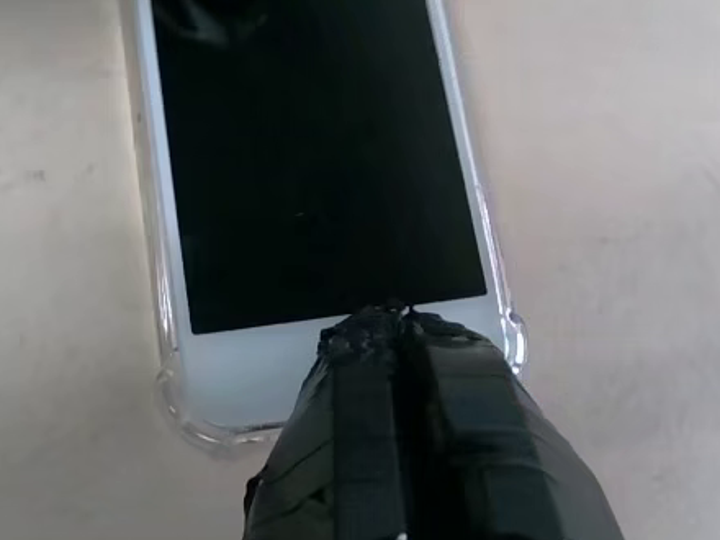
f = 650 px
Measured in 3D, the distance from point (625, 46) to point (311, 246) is 7.5 centimeters.
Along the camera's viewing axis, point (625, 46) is 12.9 centimeters out.
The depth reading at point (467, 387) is 7.1 centimeters.
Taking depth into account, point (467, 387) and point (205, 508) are 4.9 centimeters apart.
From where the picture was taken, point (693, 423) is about 11.7 centimeters away.
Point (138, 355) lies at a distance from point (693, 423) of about 9.7 centimeters.
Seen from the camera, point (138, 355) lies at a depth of 10.1 centimeters.
